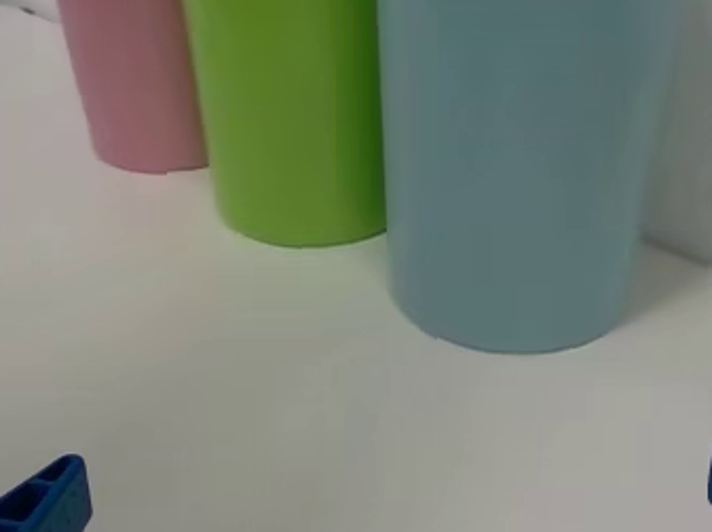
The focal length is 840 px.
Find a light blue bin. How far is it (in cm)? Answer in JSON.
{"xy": [522, 123], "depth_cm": 38.8}
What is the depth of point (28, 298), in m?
0.508
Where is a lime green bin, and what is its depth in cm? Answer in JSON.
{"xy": [288, 64], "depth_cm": 48.8}
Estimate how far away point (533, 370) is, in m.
0.449
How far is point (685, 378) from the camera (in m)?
0.443
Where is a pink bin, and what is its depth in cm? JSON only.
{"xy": [119, 11], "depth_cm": 58.1}
